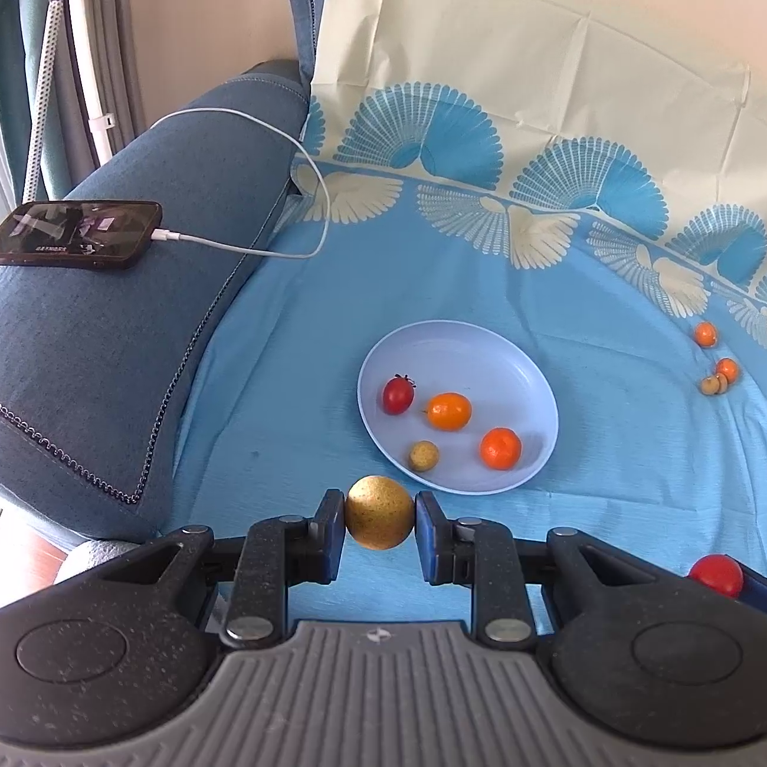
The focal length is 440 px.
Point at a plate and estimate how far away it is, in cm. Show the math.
Position in the image: (445, 355)
Endpoints: (364, 360), (550, 454)
Apparent size = √((550 - 364)² + (454 - 360)²) = 208 px
Actual size ≈ 19.3 cm
Depth = focal length × actual size / apparent size = 440 × 19.3 / 208 = 40.8 cm
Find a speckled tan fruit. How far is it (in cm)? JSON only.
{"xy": [379, 507], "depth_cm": 13.0}
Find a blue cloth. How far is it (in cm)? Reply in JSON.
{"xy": [756, 472], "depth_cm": 40.9}
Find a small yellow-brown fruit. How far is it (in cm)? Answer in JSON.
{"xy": [425, 454], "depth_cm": 36.1}
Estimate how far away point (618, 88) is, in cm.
47.7
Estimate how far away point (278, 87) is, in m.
0.535
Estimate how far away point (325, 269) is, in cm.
50.7
